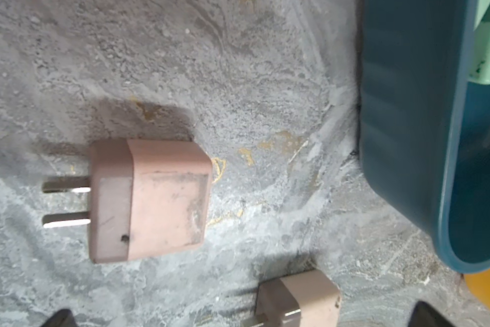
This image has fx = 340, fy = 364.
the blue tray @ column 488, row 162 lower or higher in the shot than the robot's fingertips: higher
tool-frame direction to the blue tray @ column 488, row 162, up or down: down
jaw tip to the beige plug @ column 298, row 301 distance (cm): 10.4
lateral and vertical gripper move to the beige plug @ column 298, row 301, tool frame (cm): 3.1 to the right, 7.7 down
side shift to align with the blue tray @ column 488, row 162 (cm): 16.7 to the right
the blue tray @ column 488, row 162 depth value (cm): 22.7
